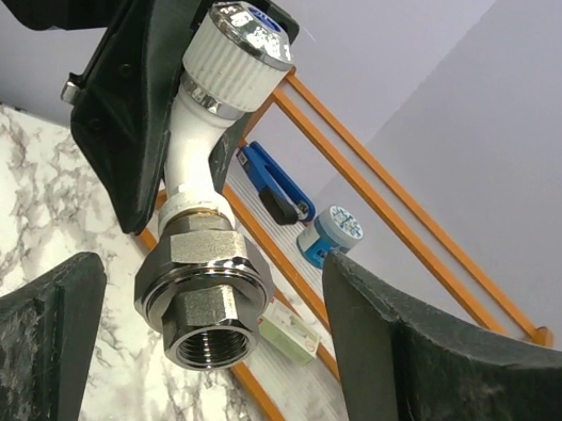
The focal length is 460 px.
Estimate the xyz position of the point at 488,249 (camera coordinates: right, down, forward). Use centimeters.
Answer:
(32.4, 6.2, 76.9)

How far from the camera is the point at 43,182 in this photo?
0.64 meters

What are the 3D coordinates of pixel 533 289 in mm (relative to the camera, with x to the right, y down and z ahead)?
(358, 112, 704)

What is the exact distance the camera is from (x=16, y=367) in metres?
0.08

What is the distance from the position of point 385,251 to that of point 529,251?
0.25 m

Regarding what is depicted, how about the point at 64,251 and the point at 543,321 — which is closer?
the point at 64,251

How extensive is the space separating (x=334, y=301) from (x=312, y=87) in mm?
801

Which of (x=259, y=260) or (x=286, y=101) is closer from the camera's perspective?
(x=259, y=260)

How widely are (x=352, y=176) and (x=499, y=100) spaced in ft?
1.30

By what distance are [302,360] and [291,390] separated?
4.6cm

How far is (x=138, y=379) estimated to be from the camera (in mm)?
540

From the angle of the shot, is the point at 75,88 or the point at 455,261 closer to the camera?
the point at 75,88

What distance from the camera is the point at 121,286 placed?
612 mm

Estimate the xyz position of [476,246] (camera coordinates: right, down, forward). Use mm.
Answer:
(312, 58, 786)

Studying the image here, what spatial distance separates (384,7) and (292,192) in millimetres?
378

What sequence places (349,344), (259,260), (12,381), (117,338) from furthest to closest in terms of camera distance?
(117,338), (259,260), (349,344), (12,381)

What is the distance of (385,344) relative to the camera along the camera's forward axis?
92mm

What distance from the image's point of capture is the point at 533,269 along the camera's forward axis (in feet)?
2.33

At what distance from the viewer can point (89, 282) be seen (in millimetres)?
128

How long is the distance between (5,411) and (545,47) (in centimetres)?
89.4

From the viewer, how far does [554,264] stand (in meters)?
0.69

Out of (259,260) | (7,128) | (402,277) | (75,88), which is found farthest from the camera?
(402,277)

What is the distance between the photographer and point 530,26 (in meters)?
0.81
